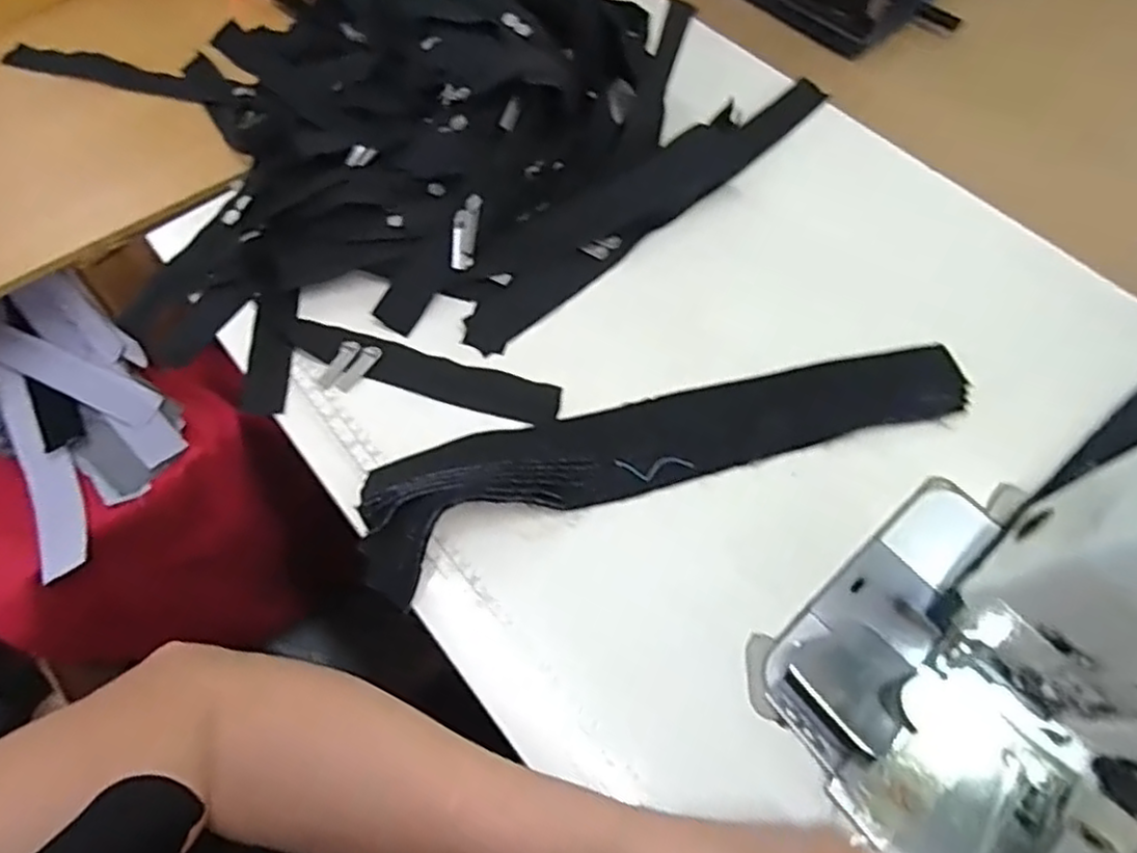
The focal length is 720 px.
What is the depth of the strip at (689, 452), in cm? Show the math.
Endpoints: (361, 553), (947, 348)
Actual span ≈ 39.0 cm
Span in the image = sqrt((947 - 361)^2 + (553 - 348)^2) = 621 px
Depth = focal length * actual span / span in the image = 720 * 39.0 / 621 = 45.2 cm
